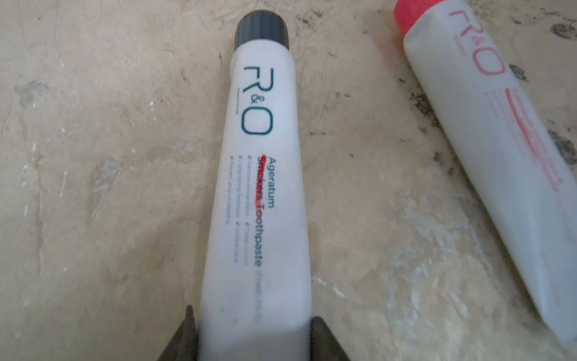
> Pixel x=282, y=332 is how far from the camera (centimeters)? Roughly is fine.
8cm.
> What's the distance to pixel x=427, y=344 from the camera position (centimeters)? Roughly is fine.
11cm.
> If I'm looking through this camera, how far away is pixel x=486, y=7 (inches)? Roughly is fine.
8in.
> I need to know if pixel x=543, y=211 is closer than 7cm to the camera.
No.
